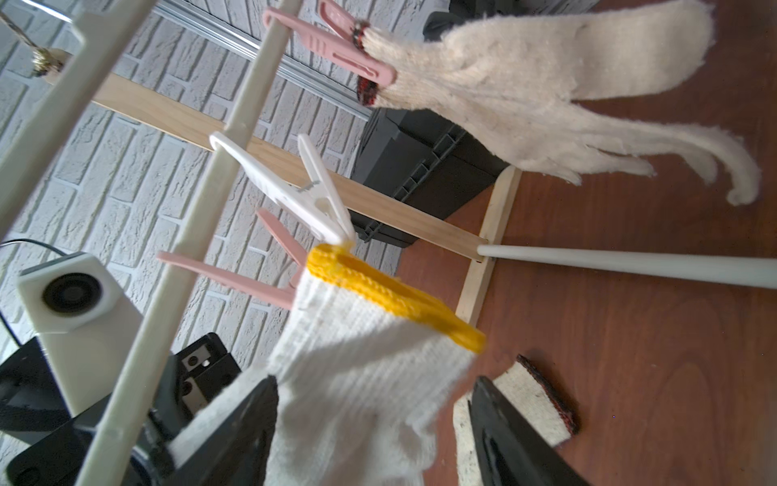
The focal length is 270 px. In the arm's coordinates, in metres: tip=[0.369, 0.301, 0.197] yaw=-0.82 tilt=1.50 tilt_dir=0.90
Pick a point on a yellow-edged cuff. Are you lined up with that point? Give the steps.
Yellow-edged cuff: pixel (370, 336)
Where the gripper would land if it went straight down: (376, 394)
Gap right in the picture ≈ 0.017 m, ignoring height (the point only appears left of the landing spot because of the viewpoint)
Gap up in the picture ≈ 0.007 m
Picture right, in the arm's axes = (cos(yaw), sin(yaw)) = (cos(-0.82), sin(-0.82)) = (0.682, -0.731)
Picture up, in the arm's axes = (-sin(yaw), cos(yaw)) = (0.731, 0.682)
Move = gap right × picture right + gap up × picture up = 0.017 × (0.682, -0.731) + 0.007 × (0.731, 0.682) = (0.017, -0.008) m
New position = tip + move = (0.369, 0.301) + (0.017, -0.008) = (0.386, 0.293) m
Length of the move = √(0.017² + (-0.008)²) = 0.019 m
Lined up (within 0.02 m)? 0.019 < 0.02, so yes
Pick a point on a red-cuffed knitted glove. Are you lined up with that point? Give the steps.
Red-cuffed knitted glove: pixel (504, 84)
Where the gripper would land if it went straight down: (376, 394)
Gap right in the picture ≈ 0.095 m
Gap up in the picture ≈ 0.099 m
Picture right, in the arm's axes = (cos(yaw), sin(yaw)) = (cos(-0.82), sin(-0.82)) = (0.682, -0.731)
Picture up, in the arm's axes = (-sin(yaw), cos(yaw)) = (0.731, 0.682)
Move = gap right × picture right + gap up × picture up = 0.095 × (0.682, -0.731) + 0.099 × (0.731, 0.682) = (0.137, -0.002) m
New position = tip + move = (0.369, 0.301) + (0.137, -0.002) = (0.506, 0.299) m
Length of the move = √(0.137² + (-0.002)²) = 0.137 m
Lined up (within 0.02 m)? 0.137 ≥ 0.02, so no
